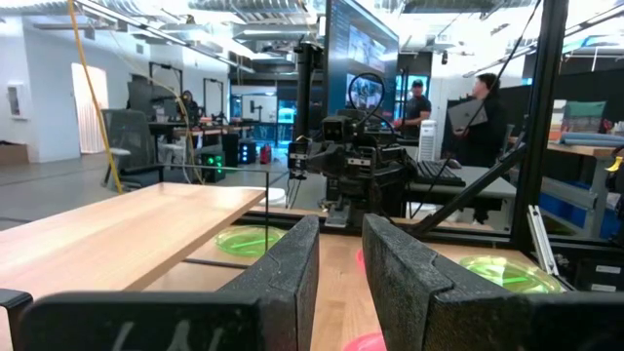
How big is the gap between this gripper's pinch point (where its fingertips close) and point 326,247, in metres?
0.582

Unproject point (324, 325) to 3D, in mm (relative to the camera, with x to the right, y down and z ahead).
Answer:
(13, 195, 419)

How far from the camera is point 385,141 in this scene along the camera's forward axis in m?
0.847

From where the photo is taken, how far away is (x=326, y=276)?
550 millimetres

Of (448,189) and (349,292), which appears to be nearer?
(349,292)

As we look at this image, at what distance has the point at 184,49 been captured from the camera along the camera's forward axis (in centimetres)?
492.4

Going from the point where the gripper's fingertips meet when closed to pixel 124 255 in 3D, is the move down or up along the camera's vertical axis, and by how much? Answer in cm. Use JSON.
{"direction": "down", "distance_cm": 4.7}

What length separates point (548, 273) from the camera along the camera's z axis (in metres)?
0.602

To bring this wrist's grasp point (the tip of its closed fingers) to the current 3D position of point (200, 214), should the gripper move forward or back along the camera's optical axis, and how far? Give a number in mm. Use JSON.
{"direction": "forward", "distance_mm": 285}

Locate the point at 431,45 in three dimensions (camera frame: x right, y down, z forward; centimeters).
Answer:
(170.2, -194.1, 456.8)

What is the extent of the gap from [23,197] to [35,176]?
1006 millimetres

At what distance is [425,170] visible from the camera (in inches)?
45.94

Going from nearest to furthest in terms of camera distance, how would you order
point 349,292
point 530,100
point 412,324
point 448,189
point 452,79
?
point 412,324, point 349,292, point 530,100, point 448,189, point 452,79

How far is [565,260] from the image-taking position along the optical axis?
686 mm

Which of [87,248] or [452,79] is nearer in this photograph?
[87,248]

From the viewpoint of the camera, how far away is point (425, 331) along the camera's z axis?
6.1 cm

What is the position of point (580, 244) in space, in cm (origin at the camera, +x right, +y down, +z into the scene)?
(59.2, 14.6, 69.5)

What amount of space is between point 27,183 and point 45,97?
67.93 inches

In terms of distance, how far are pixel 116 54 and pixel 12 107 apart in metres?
1.721

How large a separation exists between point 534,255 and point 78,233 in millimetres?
806

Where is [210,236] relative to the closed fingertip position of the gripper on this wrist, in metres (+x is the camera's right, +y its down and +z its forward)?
(-0.123, 0.044, 0.232)

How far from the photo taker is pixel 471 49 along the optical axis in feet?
14.846

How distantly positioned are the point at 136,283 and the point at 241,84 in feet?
16.962

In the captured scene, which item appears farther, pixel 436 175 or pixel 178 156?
pixel 178 156

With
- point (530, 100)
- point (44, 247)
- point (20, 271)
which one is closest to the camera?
point (20, 271)

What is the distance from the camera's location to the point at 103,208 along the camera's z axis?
0.402 meters

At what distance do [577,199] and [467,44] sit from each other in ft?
10.477
